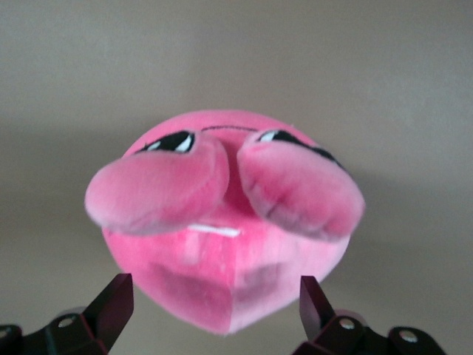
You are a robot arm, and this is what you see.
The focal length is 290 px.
### Which way, up or down in its own camera frame, should the end effector shift to point directly at the toy at pixel (x=225, y=222)? Return JSON.
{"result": "up"}

### lateral offset of the toy at pixel (x=225, y=222) from the gripper fingers? (in mm) Return JSON. Count right as positive.
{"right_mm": 4}

